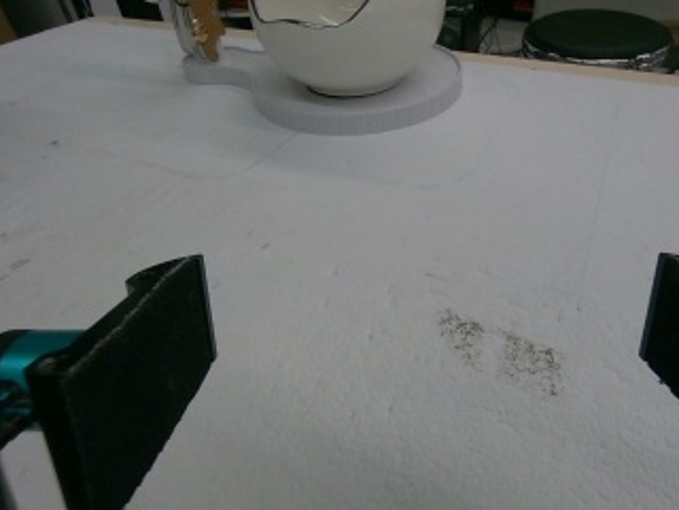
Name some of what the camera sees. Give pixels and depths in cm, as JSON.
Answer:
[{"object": "dark speckled stain", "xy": [501, 351], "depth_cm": 17.4}, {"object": "bowl", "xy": [346, 43], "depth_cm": 28.4}]

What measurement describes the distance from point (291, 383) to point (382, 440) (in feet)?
0.135

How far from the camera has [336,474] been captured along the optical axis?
0.485ft

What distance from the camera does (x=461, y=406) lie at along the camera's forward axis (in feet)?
0.523

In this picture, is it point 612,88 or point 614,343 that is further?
point 612,88

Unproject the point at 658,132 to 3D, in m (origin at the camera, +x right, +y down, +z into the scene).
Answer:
(0.206, -0.079, 0.280)

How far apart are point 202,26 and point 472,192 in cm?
28.4

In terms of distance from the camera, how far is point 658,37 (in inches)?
36.51

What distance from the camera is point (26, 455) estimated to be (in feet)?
0.548

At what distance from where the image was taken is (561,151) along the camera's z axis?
275mm

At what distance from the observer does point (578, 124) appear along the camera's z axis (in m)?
0.298

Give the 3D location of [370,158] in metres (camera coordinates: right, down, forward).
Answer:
(0.020, -0.061, 0.293)

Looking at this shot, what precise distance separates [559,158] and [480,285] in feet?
0.403

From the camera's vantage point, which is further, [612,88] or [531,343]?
[612,88]

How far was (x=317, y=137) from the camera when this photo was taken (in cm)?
32.2

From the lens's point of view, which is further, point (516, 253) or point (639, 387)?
point (516, 253)

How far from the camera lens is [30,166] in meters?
0.331
